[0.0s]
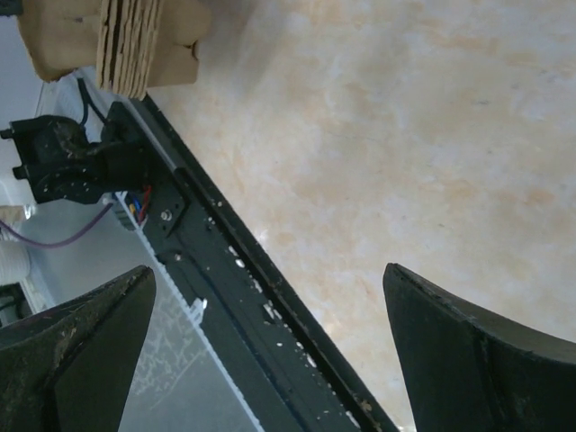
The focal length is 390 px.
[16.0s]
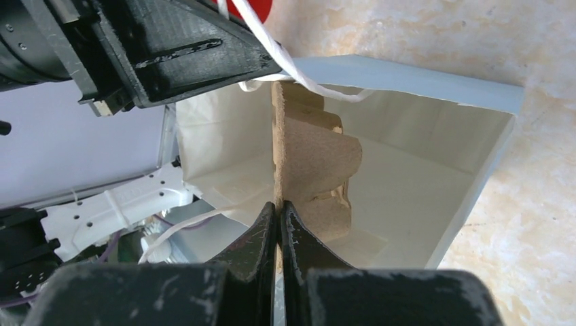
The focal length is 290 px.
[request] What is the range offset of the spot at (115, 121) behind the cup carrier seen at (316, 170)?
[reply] That's about 53.6 centimetres.
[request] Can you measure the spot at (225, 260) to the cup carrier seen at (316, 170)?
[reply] 8.2 centimetres
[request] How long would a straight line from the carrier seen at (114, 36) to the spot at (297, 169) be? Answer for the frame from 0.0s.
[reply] approx 18.3 centimetres
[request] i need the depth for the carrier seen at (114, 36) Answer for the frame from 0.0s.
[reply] Approximately 27.9 centimetres.
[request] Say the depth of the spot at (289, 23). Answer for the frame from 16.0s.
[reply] Close to 47.0 centimetres.
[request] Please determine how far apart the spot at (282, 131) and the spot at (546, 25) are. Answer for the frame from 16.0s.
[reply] About 32.1 centimetres apart.
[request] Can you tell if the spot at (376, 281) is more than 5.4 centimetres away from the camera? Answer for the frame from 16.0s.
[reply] No
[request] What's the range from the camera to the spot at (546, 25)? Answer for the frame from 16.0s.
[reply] About 28.4 centimetres from the camera.
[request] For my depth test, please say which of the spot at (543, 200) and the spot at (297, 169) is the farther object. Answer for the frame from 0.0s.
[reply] The spot at (297, 169).
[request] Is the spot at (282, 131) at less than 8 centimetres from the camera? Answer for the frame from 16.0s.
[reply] No
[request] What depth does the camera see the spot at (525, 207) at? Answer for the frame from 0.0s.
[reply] About 25.8 centimetres from the camera.
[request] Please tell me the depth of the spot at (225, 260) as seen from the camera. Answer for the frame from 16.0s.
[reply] About 7.6 centimetres.
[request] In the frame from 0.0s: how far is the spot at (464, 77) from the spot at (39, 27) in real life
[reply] Around 29.7 centimetres, point to point.
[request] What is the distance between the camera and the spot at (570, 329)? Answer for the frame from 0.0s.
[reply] It's roughly 25.1 centimetres from the lens.
